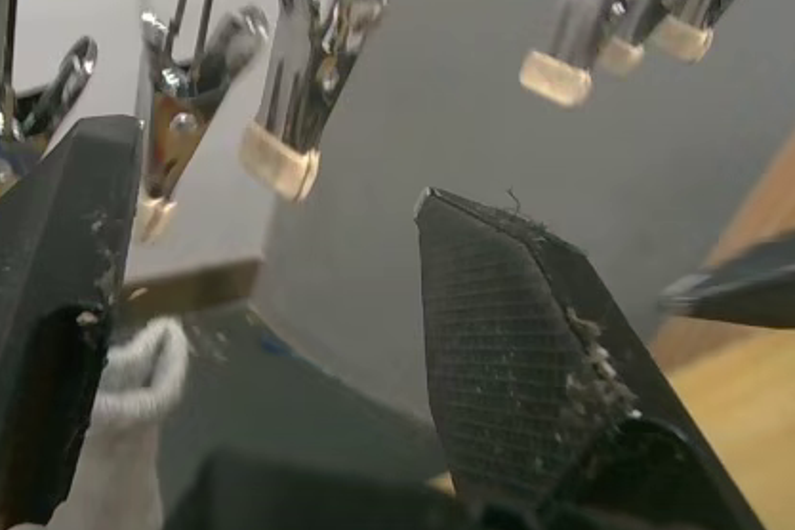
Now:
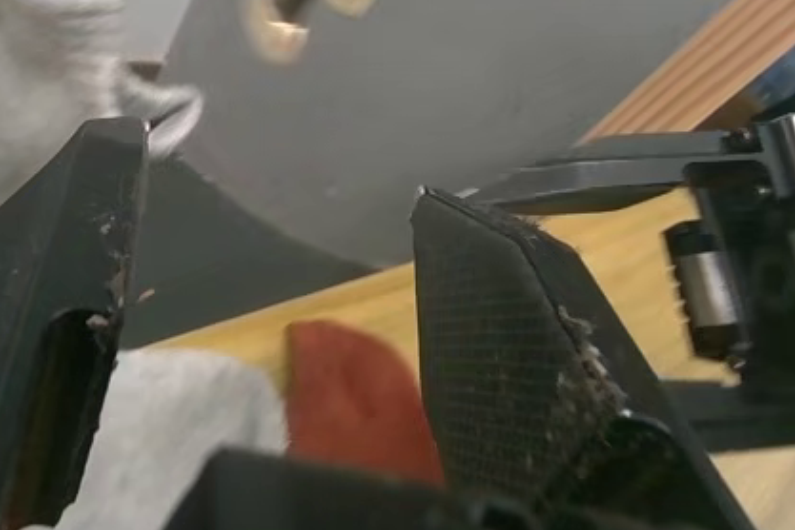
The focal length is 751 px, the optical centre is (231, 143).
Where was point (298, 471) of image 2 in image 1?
on the gripper
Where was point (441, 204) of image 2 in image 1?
on the gripper
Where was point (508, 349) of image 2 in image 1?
on the gripper
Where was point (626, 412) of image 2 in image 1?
on the gripper
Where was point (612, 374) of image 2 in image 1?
on the gripper
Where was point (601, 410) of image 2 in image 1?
on the gripper
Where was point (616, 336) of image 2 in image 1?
on the gripper
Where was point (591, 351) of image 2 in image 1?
on the gripper
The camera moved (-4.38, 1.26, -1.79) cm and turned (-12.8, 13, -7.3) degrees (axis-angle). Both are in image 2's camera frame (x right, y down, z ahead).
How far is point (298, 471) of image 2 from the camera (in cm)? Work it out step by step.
Same point in image 1: it moves with the camera, so can't triangulate
Depth ~ 4.3 cm
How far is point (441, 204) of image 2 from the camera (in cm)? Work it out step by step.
Same point in image 1: it moves with the camera, so can't triangulate
Depth ~ 9.7 cm
